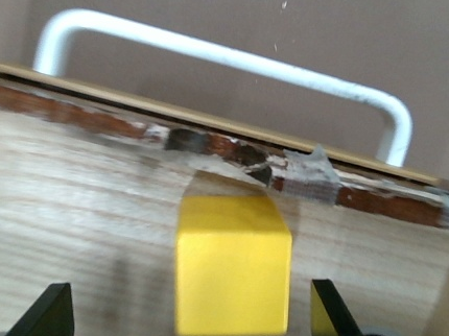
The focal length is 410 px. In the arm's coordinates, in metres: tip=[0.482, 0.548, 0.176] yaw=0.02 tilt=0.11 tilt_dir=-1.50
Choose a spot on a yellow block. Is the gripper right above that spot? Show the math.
Yellow block: pixel (232, 265)
Spot straight below the gripper: (193, 288)
Offset right in the image ~ 0.015 m
Offset up in the image ~ 0.017 m
Image right, in the arm's axes = (cos(yaw), sin(yaw)) = (cos(0.02), sin(0.02)) = (1.000, 0.020)
Image up, in the arm's axes = (-sin(yaw), cos(yaw)) = (-0.020, 1.000)
Move = offset right * image right + offset up * image up = 0.015 * (1.000, 0.020) + 0.017 * (-0.020, 1.000) = (0.015, 0.017) m
New position = tip + move = (0.482, 0.548) + (0.015, 0.017) = (0.497, 0.565) m
Distance to move = sqrt(0.015**2 + 0.017**2) = 0.023 m
Lined up (within 0.02 m)? 0.023 >= 0.02, so no
